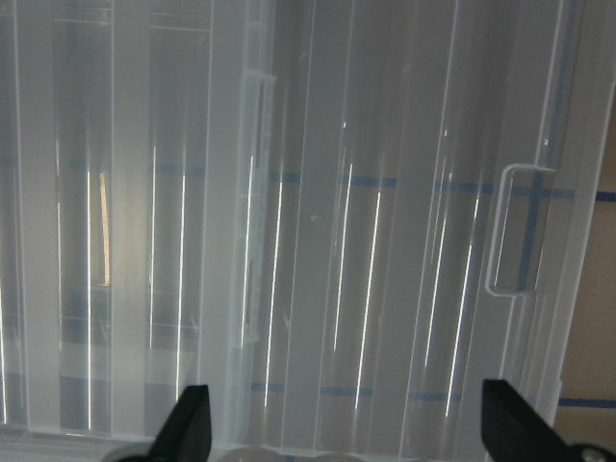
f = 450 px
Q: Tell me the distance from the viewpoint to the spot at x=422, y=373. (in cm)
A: 50.3 cm, roughly.
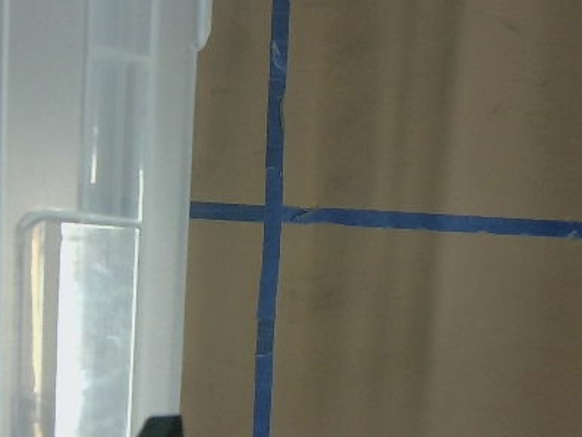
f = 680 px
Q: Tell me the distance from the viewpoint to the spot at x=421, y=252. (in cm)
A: 39.4 cm, roughly.
